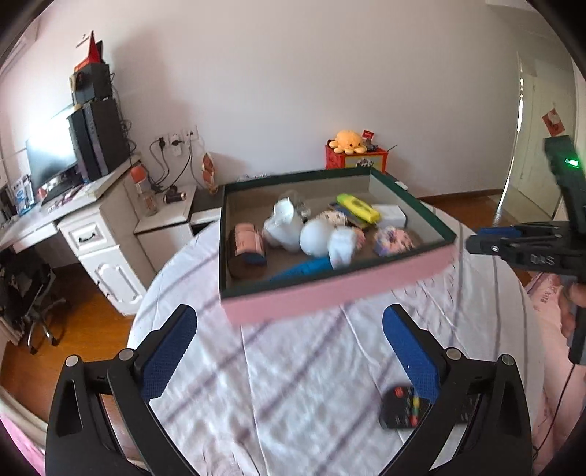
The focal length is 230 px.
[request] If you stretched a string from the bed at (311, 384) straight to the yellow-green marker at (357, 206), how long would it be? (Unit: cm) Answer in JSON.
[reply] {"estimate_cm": 26.2}
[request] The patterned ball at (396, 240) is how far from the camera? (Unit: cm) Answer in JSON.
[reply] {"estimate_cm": 27.2}
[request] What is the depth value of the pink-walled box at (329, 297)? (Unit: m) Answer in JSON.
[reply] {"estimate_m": 0.222}
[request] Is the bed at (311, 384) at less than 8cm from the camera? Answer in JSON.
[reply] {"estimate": false}
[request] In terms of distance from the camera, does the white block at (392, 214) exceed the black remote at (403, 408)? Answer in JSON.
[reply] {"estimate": true}
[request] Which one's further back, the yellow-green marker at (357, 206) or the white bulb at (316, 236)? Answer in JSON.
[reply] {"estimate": "yellow-green marker"}
